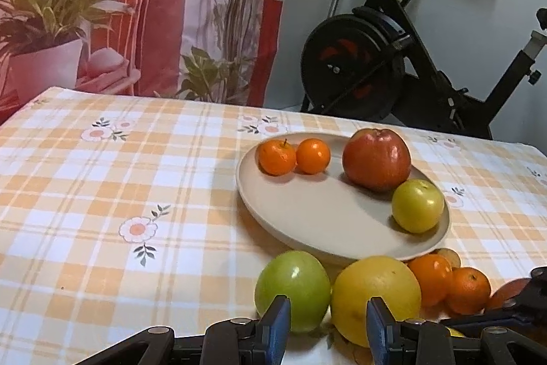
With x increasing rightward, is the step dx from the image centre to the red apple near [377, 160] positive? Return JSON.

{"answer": "yes"}

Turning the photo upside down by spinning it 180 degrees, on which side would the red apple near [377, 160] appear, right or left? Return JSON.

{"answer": "left"}

